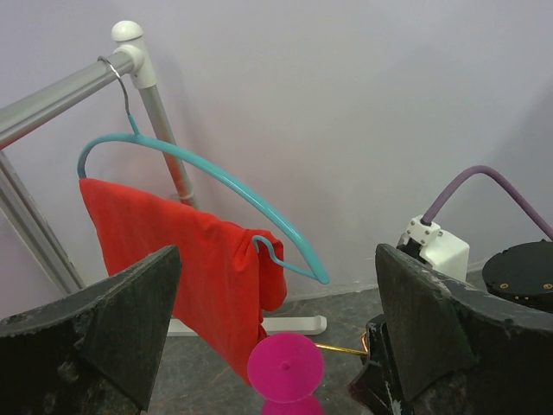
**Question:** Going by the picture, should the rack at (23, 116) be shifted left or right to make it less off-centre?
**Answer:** Right.

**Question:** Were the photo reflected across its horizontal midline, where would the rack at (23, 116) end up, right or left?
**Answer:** Left.

